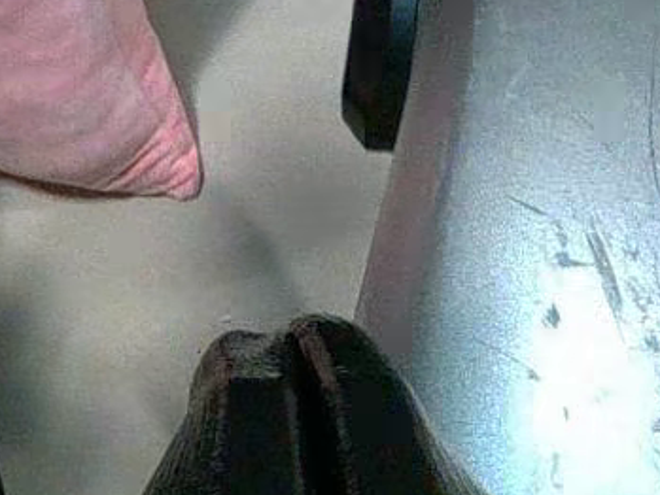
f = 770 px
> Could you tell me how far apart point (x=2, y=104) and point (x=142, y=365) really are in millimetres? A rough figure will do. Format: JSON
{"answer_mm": 207}
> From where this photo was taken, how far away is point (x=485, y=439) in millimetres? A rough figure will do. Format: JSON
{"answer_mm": 104}
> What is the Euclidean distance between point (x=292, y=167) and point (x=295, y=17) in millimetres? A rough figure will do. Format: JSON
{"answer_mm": 119}
